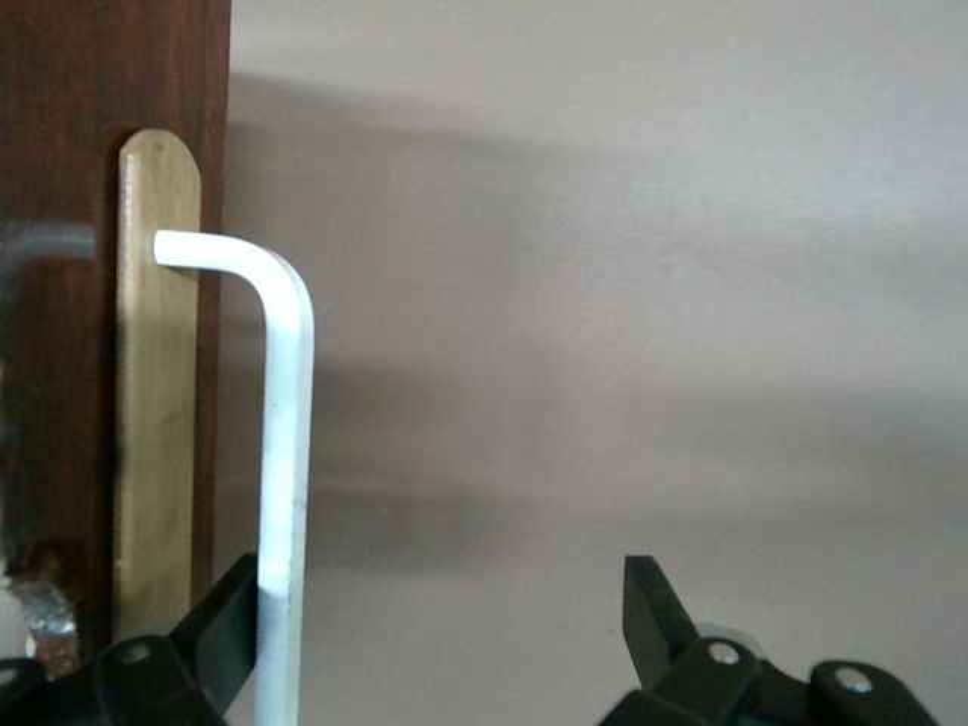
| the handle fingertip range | 110 millimeters |
